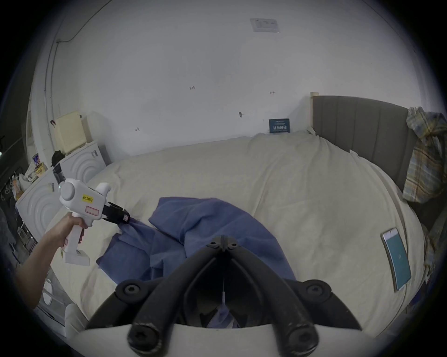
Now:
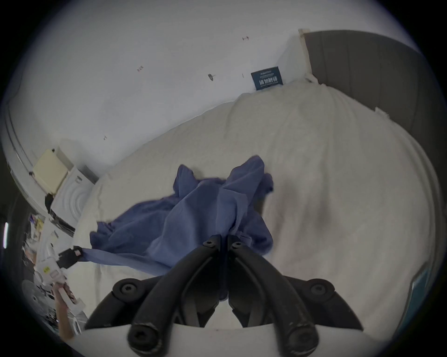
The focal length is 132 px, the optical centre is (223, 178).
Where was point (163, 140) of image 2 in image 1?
[193, 148]
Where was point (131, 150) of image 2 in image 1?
[156, 148]
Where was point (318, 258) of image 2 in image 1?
[298, 204]
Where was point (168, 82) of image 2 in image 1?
[209, 107]
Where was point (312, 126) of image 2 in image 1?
[300, 155]
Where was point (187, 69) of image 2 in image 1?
[225, 103]
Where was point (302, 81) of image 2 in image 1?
[303, 132]
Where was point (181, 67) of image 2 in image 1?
[221, 99]
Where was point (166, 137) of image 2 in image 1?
[195, 146]
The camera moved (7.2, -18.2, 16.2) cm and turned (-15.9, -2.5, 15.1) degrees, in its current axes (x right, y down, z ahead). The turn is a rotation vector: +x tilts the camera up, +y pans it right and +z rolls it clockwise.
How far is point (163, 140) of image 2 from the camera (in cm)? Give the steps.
In image 1: (193, 148)
Lens distortion: too large to triangulate
Depth ≈ 65.5 cm
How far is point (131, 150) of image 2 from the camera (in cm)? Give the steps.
In image 1: (156, 148)
Lens distortion: too large to triangulate
Depth ≈ 88.2 cm
